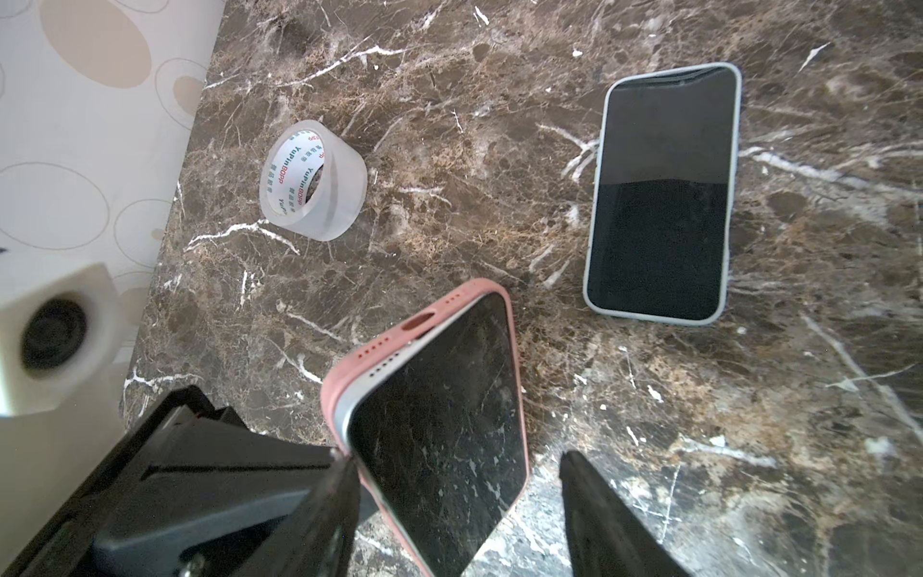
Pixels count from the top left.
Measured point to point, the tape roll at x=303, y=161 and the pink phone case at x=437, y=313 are 30.9 centimeters apart.
